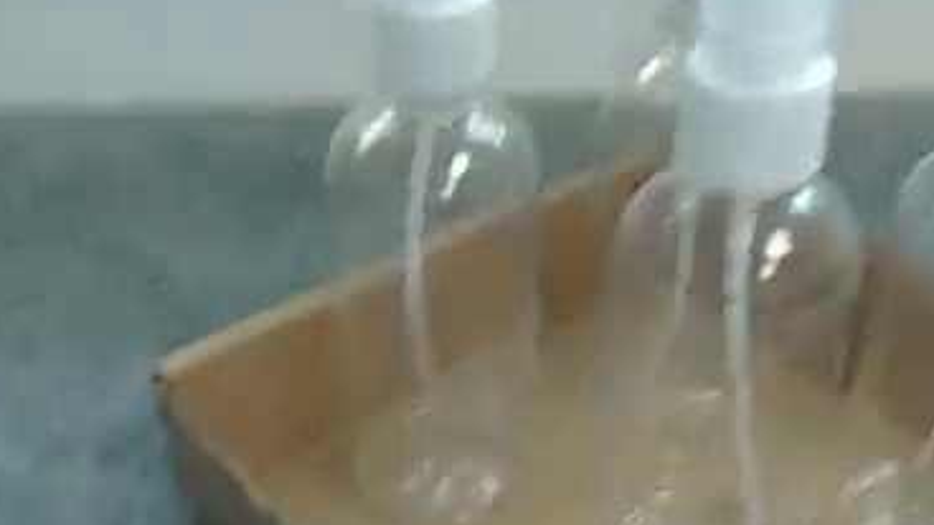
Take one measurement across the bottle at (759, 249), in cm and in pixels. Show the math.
True span ≈ 4.2 cm
Endpoints: (618, 234), (861, 261)
Span in the image = √((861 − 618)² + (261 − 234)²) = 244 px
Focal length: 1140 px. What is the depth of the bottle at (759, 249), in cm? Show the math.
Depth = focal length × true span / span in the image = 1140 × 4.2 / 244 = 19.6 cm
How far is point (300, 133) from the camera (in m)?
0.405
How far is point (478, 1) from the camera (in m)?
0.185
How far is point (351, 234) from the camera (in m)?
0.217
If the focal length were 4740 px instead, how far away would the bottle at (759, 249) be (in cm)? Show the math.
Depth = focal length × true span / span in the image = 4740 × 4.2 / 244 = 81.6 cm
